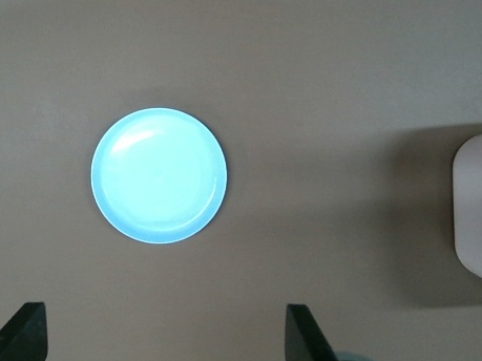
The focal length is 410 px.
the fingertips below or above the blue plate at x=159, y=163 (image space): below
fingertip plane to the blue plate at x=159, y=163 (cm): 40.5
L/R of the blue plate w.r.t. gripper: left
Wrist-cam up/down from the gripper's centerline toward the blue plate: up
